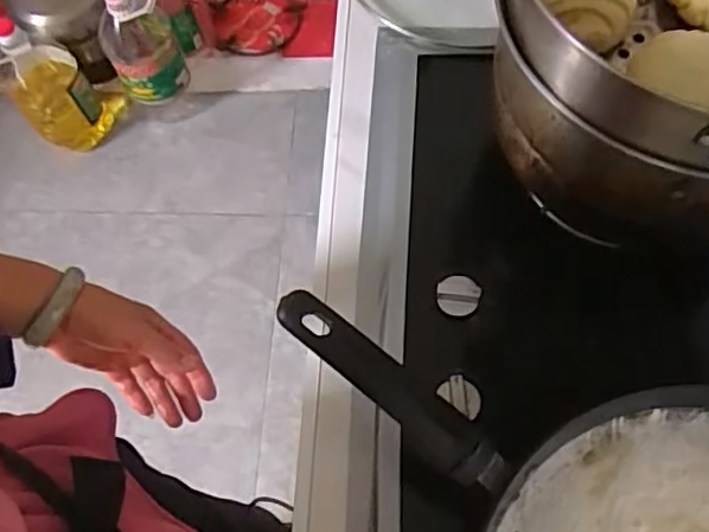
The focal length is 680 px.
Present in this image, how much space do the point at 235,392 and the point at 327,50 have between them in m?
0.862

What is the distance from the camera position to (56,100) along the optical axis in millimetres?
1573

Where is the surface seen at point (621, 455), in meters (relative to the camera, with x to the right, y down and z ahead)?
(0.185, 0.131, 0.465)

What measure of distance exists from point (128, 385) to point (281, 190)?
1.040 m

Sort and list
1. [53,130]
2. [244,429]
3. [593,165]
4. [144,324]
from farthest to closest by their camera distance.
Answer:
1. [53,130]
2. [244,429]
3. [144,324]
4. [593,165]

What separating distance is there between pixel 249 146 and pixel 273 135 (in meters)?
0.063

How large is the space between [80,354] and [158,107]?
49.68 inches

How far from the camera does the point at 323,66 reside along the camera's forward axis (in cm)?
169.8

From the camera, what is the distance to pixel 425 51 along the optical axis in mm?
763

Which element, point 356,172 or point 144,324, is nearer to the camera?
point 144,324

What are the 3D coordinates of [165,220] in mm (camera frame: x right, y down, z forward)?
(-437, -103, 1604)

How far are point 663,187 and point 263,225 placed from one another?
117.0 centimetres

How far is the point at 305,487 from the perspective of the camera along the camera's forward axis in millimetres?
608

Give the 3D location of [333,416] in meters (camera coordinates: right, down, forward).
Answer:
(-0.019, 0.138, 0.621)

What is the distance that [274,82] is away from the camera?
172.5 centimetres

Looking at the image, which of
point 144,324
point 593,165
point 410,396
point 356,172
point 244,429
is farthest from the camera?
point 244,429

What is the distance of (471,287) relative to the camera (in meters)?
0.617

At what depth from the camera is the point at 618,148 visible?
448 mm

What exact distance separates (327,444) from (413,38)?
0.448 metres

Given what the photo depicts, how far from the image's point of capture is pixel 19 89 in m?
1.576

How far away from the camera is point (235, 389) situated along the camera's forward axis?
1.437m

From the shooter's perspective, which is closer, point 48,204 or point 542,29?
point 542,29

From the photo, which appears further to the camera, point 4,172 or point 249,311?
point 4,172
